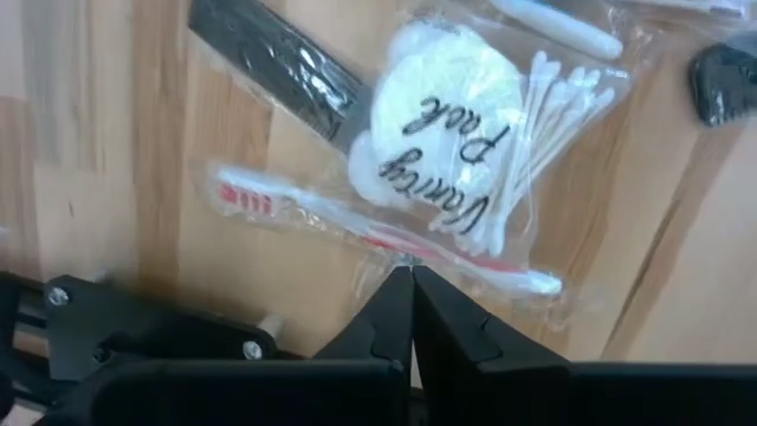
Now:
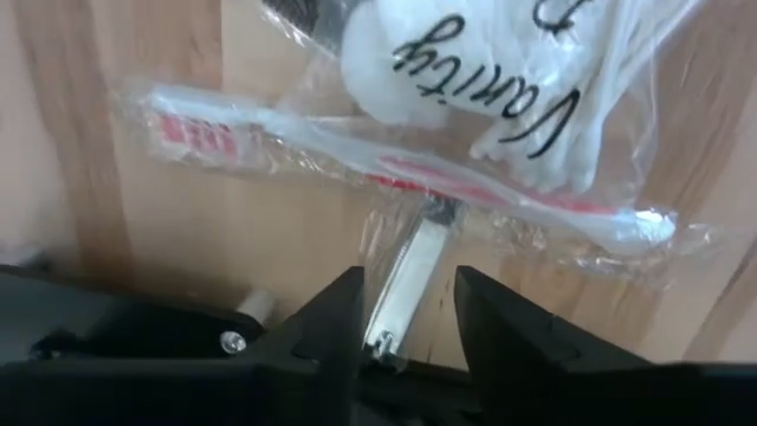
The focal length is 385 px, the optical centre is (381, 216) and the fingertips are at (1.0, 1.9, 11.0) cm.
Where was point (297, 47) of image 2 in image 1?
[322, 149]
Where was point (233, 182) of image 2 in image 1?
[266, 234]
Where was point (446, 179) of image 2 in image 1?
[411, 243]
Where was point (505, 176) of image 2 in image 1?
[450, 244]
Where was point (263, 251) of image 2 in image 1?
[280, 284]
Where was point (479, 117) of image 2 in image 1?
[431, 207]
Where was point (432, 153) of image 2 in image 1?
[402, 226]
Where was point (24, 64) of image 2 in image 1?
[130, 142]
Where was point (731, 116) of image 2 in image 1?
[599, 214]
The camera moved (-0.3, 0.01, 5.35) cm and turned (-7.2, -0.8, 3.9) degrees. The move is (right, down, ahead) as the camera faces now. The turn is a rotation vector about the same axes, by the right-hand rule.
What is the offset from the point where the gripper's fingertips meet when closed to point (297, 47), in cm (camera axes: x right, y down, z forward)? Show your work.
In image 1: (322, 149)
Lens distortion: small
Corrected for the turn = (322, 149) rotated by (7.2, 0.8, -3.9) degrees = (320, 102)
Parallax in y = 102 − 47 = 55 px
Pixels from centre = 102 − 216 = -114 px
Depth = (focal length × move down − pixels from centre × move ahead) / parallax = (385 × 0.01 − (-114) × 5.35) / 55 = (3.85 − (-609.9)) / 55 = 613.75 / 55 = 11.2 cm
Right of the camera = (x − centre x) × depth / focal length = (297 − 381) × 11.2 / 385 = -2.4 cm
Down from the camera = (y − centre y) × depth / focal length = (47 − 216) × 11.2 / 385 = -4.9 cm
From the fingertips = (right, down, depth) − fingertips = (-2.4, -4.9, 11.2) − (1.0, 1.9, 11.0) = (-3.4, -6.8, 0.2) cm
Is that point where the fingertips would close? no
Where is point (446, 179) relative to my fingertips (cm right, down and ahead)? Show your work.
In image 1: (411, 243)
Lens distortion: small
Corrected for the turn = (411, 243) rotated by (7.2, 0.8, -3.9) degrees = (417, 192)
Parallax in x = 417 − 446 = -29 px
Pixels from centre = 417 − 381 = 36 px
Depth = (focal length × move right − pixels from centre × move ahead) / parallax = (385 × (-0.3) − 36 × 5.35) / (-29) = (-115.5 − 192.6) / (-29) = -308.1 / (-29) = 10.6 cm
Right of the camera = (x − centre x) × depth / focal length = (446 − 381) × 10.6 / 385 = 1.8 cm
Down from the camera = (y − centre y) × depth / focal length = (179 − 216) × 10.6 / 385 = -1.0 cm
From the fingertips = (right, down, depth) − fingertips = (1.8, -1.0, 10.6) − (1.0, 1.9, 11.0) = (0.8, -2.9, -0.4) cm
Is that point where the fingertips would close? no
